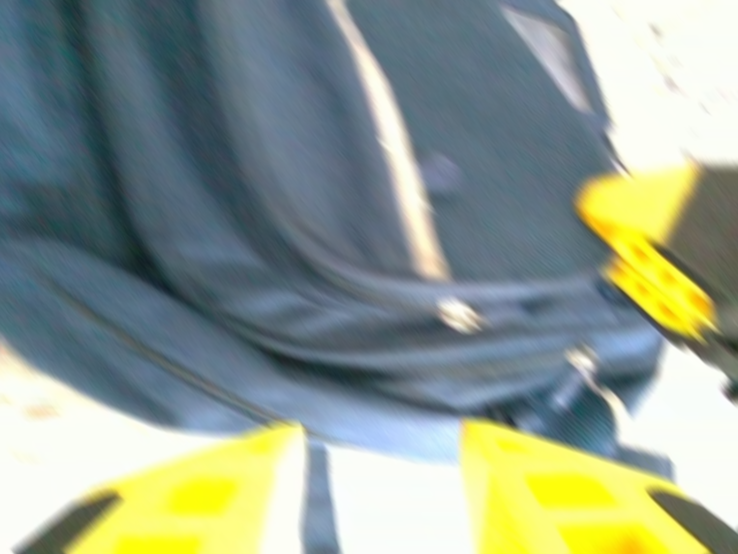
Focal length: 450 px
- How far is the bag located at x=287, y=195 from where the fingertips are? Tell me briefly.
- The gap is 8.0 cm.
